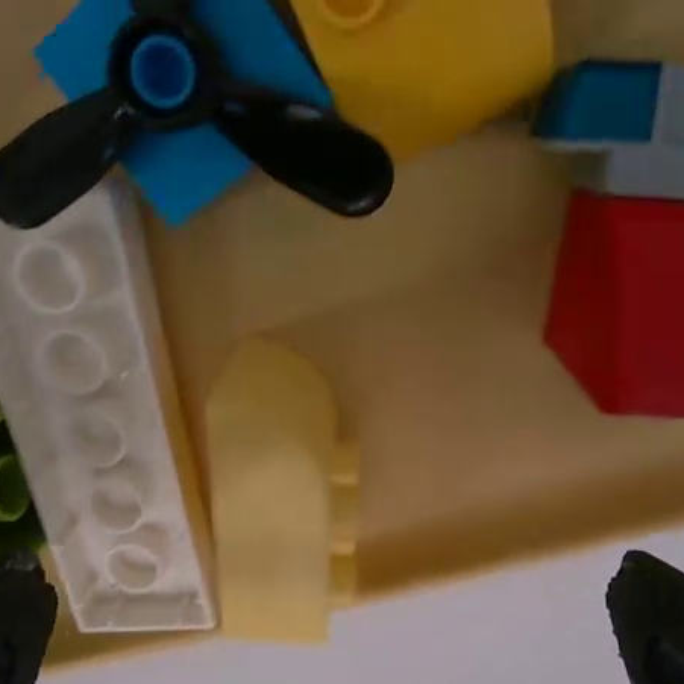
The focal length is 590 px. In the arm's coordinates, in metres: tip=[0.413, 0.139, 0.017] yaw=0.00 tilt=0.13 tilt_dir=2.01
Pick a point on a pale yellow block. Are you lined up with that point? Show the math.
Pale yellow block: at (272, 417)
Where the gripper would land: (329, 554)
Error right in the image ~ -0.009 m
Error up in the image ~ 0.025 m
Image right, in the arm's axes = (cos(yaw), sin(yaw)) = (cos(0.00), sin(0.00)) = (1.000, 0.000)
Image up, in the arm's axes = (-sin(yaw), cos(yaw)) = (0.000, 1.000)
Move = error right * image right + error up * image up = -0.009 * (1.000, 0.000) + 0.025 * (0.000, 1.000) = (-0.009, 0.025) m
Goal = tip + move = (0.413, 0.139) + (-0.009, 0.025) = (0.404, 0.164) m
Length of the move = sqrt((-0.009)**2 + 0.025**2) = 0.027 m
Lined up (within 0.02 m)? 0.027 >= 0.02, so no
